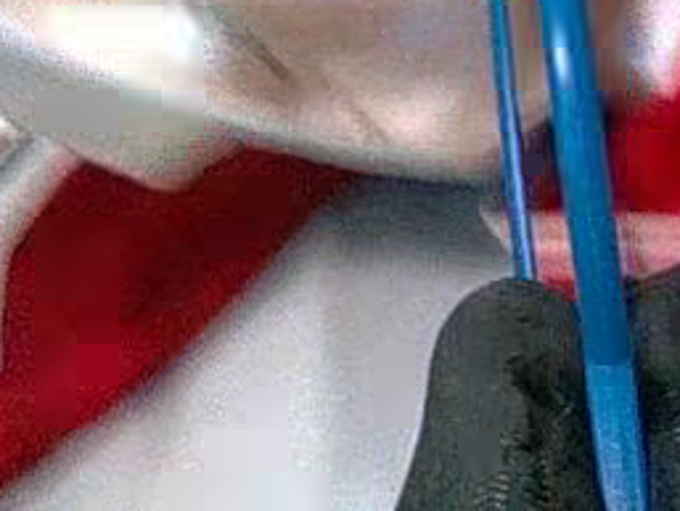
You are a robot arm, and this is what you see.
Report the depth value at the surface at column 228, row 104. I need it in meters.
roughly 0.209 m
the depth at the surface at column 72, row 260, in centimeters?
roughly 34.3 cm
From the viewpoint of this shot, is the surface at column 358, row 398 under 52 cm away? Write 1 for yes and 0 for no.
1
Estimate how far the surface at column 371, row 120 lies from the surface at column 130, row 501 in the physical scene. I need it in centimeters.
roughly 14.4 cm
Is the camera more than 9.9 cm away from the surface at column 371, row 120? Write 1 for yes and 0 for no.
1
